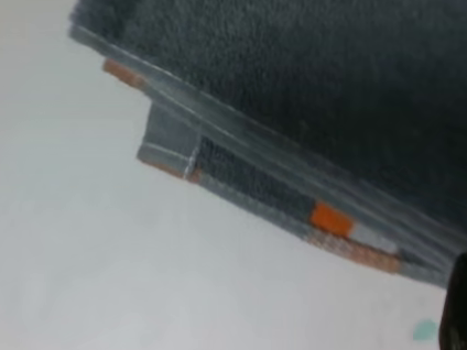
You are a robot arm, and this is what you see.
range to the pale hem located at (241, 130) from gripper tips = 7 cm
